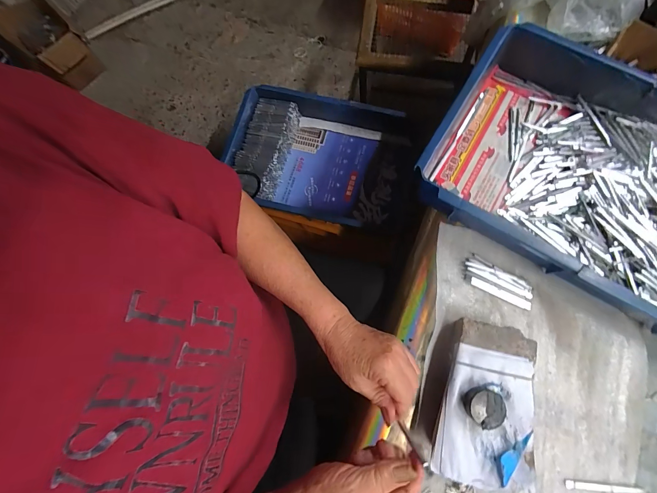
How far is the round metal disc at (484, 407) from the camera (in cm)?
34.0
